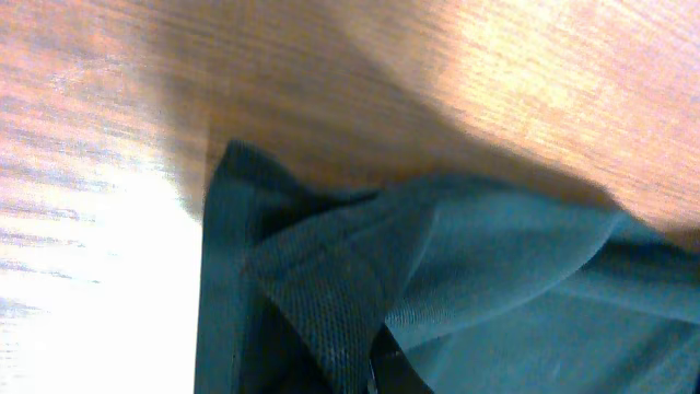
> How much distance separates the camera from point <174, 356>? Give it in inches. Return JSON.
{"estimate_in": 5.5}
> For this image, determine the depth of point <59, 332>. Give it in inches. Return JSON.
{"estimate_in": 4.9}
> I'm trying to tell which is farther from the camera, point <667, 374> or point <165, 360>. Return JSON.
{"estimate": "point <667, 374>"}
